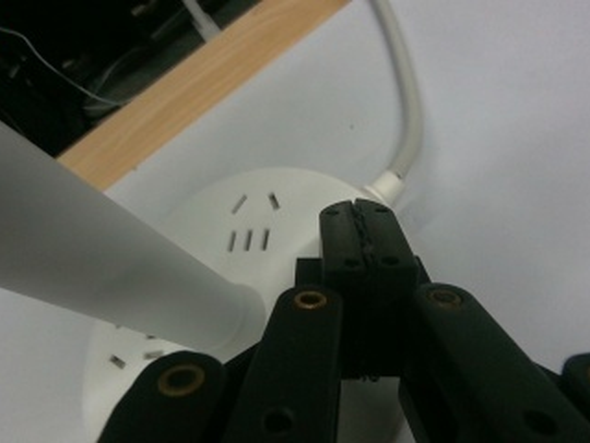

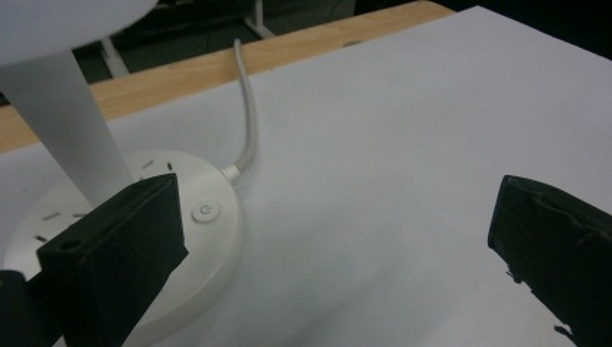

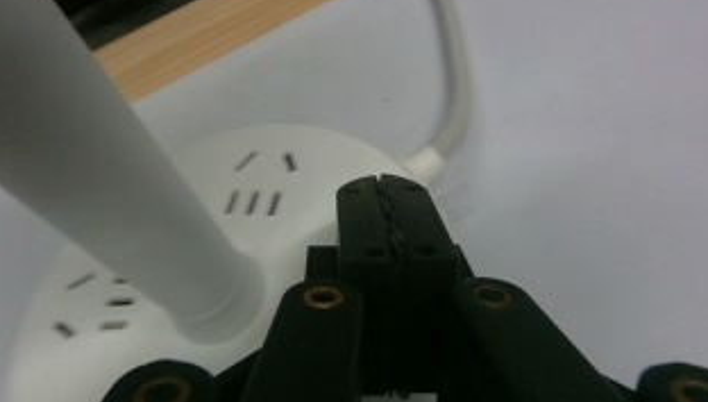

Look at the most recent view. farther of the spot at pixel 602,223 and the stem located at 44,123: the spot at pixel 602,223
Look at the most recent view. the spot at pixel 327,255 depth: 9.4 cm
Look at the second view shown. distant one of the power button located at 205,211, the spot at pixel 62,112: the power button located at 205,211
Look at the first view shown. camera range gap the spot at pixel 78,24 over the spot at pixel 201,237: 133.3 cm
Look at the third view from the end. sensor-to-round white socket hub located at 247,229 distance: 13.8 cm
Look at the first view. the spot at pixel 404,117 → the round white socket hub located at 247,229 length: 8.6 cm
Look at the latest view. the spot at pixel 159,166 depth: 8.3 cm
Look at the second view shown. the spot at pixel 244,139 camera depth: 26.3 cm
